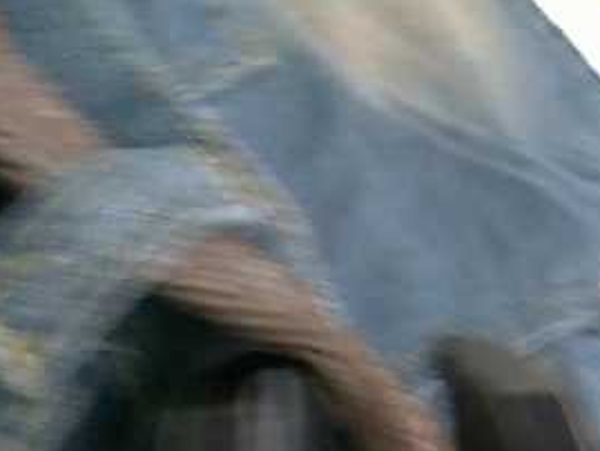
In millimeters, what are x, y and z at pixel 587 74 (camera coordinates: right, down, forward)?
(123, -64, 375)

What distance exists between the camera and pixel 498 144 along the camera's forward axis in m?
0.282

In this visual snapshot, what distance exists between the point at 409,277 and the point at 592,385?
5.4 centimetres

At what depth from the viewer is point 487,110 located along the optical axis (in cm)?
29.4

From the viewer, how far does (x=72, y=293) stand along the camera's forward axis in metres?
0.077

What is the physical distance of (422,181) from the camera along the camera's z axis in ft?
0.787

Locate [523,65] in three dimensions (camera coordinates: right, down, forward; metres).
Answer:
(0.085, -0.061, 0.338)

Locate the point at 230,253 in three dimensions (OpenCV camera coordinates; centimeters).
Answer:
(-0.7, 0.3, 8.3)

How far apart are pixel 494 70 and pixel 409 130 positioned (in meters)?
0.081

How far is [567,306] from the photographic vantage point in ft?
0.787

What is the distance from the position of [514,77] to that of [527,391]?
0.860 ft

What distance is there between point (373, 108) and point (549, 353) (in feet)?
0.273

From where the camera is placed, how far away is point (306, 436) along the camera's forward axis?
0.073m

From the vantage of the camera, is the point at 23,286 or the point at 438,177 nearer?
the point at 23,286

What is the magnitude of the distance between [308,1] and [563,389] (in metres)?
0.201

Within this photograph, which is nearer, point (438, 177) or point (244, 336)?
point (244, 336)

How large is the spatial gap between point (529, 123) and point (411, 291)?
0.409ft

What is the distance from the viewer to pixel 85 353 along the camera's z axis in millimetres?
76

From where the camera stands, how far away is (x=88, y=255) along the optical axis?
7.8 centimetres

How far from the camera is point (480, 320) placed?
21.5 cm
